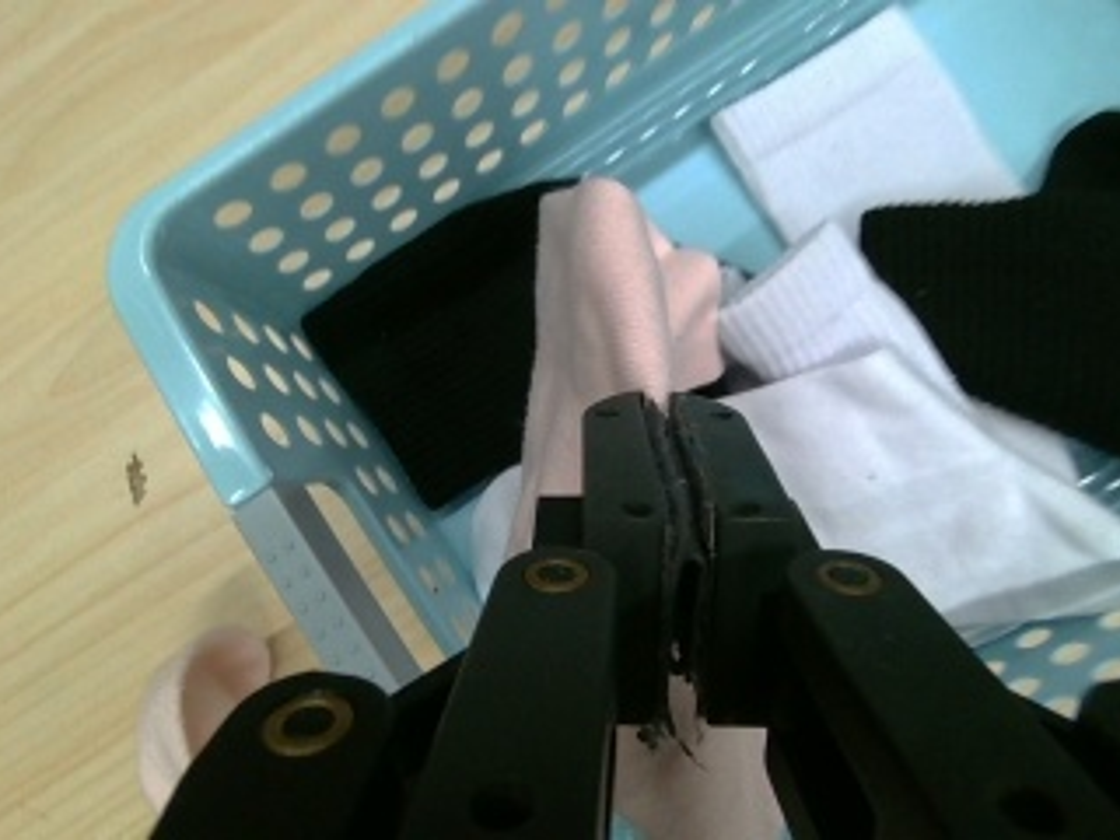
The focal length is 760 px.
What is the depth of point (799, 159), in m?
0.231
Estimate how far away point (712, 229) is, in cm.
23.6
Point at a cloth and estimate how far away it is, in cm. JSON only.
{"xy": [852, 138], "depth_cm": 23.1}
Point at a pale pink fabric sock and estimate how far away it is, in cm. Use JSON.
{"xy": [211, 673], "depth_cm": 22.1}
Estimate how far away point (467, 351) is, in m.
0.227
